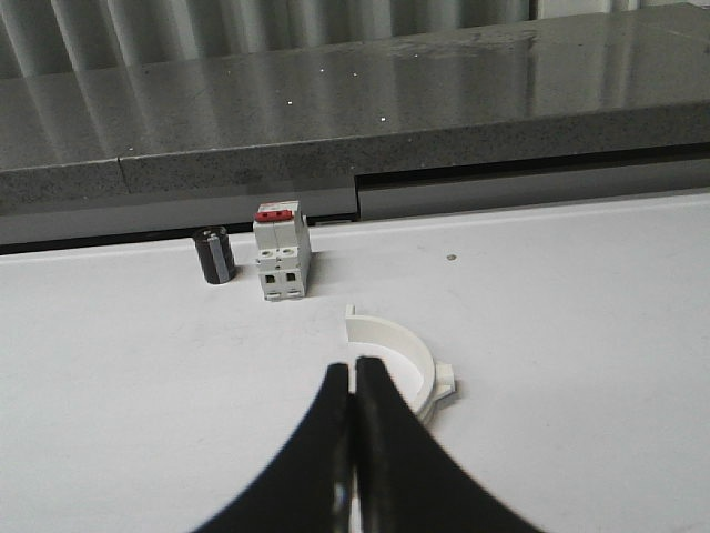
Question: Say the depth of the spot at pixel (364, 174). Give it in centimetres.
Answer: ~54.5cm.

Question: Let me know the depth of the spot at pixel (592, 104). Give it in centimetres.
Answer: ~53.1cm.

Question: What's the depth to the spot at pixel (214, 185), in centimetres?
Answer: ~55.1cm.

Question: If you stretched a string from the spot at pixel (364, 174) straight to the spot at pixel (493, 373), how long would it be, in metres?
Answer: ~0.254m.

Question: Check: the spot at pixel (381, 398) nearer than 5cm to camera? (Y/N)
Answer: N.

